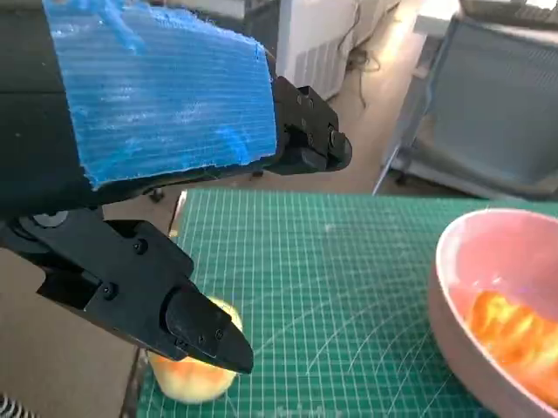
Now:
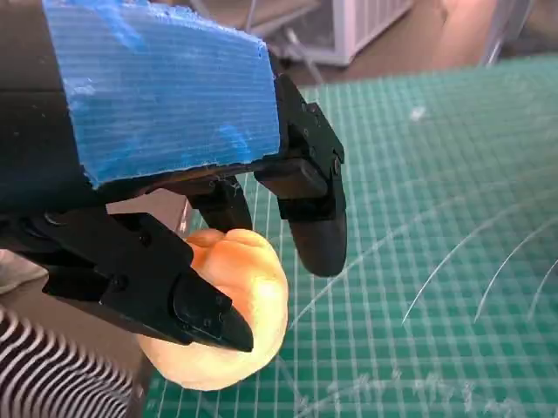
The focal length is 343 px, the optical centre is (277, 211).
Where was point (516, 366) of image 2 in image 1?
[364, 401]
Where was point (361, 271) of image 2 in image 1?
[283, 338]
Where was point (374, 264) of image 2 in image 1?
[292, 334]
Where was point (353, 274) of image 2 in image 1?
[278, 340]
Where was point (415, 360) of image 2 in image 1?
[311, 397]
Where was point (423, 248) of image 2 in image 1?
[322, 325]
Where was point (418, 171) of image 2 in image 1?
[324, 271]
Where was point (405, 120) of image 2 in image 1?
[319, 232]
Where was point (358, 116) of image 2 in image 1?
[289, 222]
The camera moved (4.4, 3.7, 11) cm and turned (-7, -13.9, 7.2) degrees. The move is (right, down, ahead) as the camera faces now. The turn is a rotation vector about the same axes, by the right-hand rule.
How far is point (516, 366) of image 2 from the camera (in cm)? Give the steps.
Match in image 1: (364, 401)
Lens distortion: small
Without the rotation = (364, 401) rotated by (7, 13.9, -7.2) degrees = (475, 348)
Parallax in x = 475 - 516 = -41 px
Pixels from centre = 475 - 277 = 198 px
Depth = (focal length * move right - pixels from centre * move ahead) / parallax = (343 * 4.4 - 198 * 11) / (-41) = (1509.2 - 2178) / (-41) = -668.8 / (-41) = 16.3 cm
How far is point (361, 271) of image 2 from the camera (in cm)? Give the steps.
Match in image 1: (283, 338)
Lens distortion: small
Without the rotation = (283, 338) rotated by (7, 13.9, -7.2) degrees = (380, 289)
Parallax in x = 380 - 361 = 19 px
Pixels from centre = 380 - 277 = 103 px
Depth = (focal length * move right - pixels from centre * move ahead) / parallax = (343 * 4.4 - 103 * 11) / 19 = (1509.2 - 1133) / 19 = 376.2 / 19 = 19.8 cm
